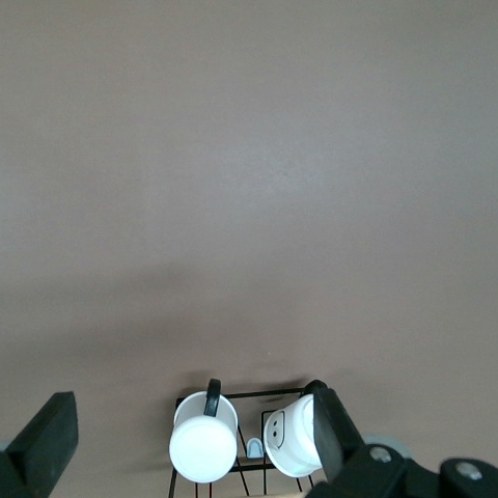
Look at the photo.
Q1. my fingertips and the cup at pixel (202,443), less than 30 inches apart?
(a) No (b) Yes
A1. b

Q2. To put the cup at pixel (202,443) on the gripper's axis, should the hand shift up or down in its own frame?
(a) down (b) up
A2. a

